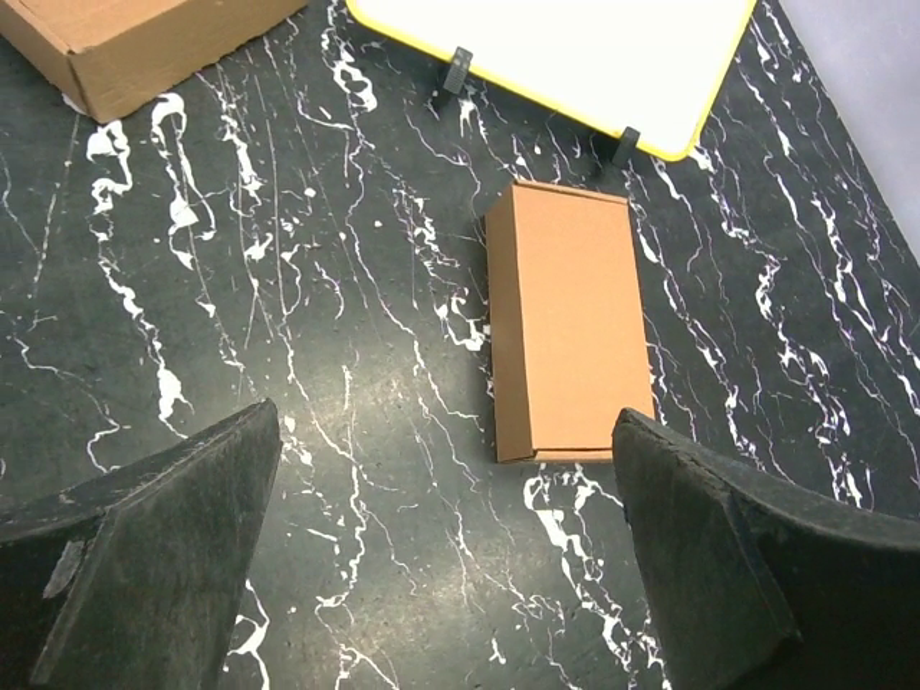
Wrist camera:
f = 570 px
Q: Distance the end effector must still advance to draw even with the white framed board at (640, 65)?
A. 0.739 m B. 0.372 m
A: B
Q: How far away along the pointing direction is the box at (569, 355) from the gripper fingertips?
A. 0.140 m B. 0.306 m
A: A
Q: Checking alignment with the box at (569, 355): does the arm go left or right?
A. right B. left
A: A
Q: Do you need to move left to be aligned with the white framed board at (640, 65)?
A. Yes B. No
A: B
